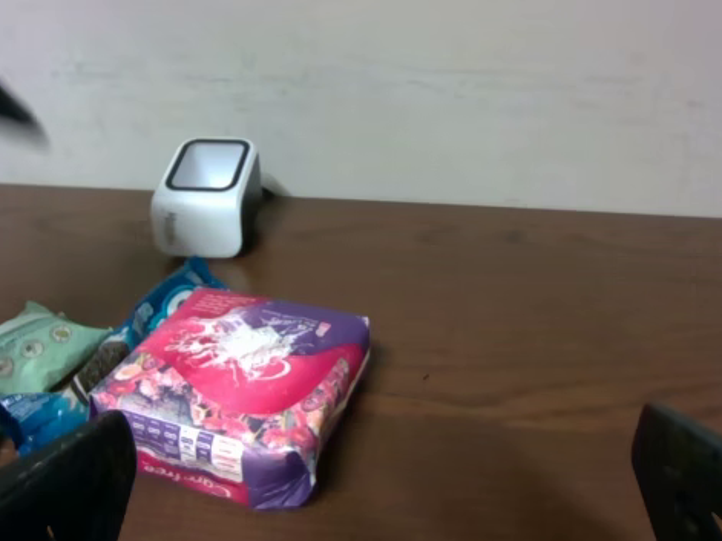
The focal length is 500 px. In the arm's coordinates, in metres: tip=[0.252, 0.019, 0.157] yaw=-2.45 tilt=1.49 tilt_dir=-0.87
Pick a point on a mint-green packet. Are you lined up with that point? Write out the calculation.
Mint-green packet: pixel (23, 354)
Spot straight below the gripper: below the picture
Offset right in the picture ≈ -0.227 m
Offset up in the picture ≈ 0.182 m
Picture right, in the arm's axes = (cos(yaw), sin(yaw)) = (cos(-2.45), sin(-2.45)) = (-0.770, -0.638)
Picture up, in the arm's axes = (-sin(yaw), cos(yaw)) = (0.638, -0.770)
Move = offset right * picture right + offset up * picture up = -0.227 * (-0.770, -0.638) + 0.182 * (0.638, -0.770) = (0.291, 0.005) m
New position = tip + move = (0.252, 0.019) + (0.291, 0.005) = (0.543, 0.024) m
Length of the move = sqrt(0.291^2 + 0.005^2) = 0.291 m
Lined up (within 0.02 m)? 0.291 >= 0.02, so no
